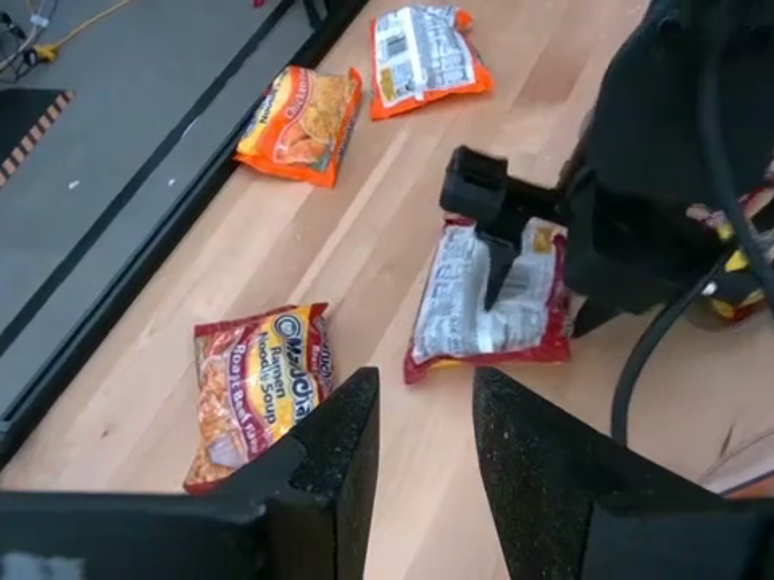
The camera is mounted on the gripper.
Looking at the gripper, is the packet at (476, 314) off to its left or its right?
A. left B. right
B
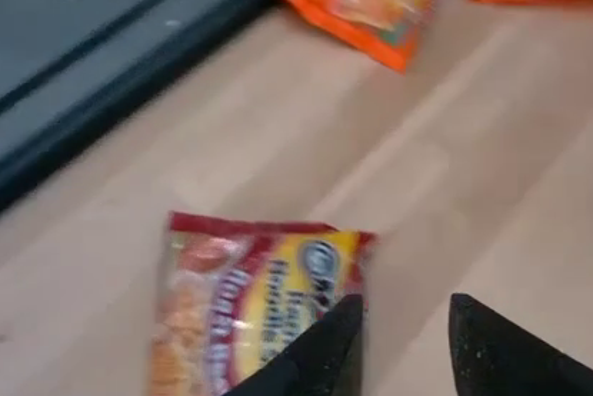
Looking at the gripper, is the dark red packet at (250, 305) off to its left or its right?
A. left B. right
A
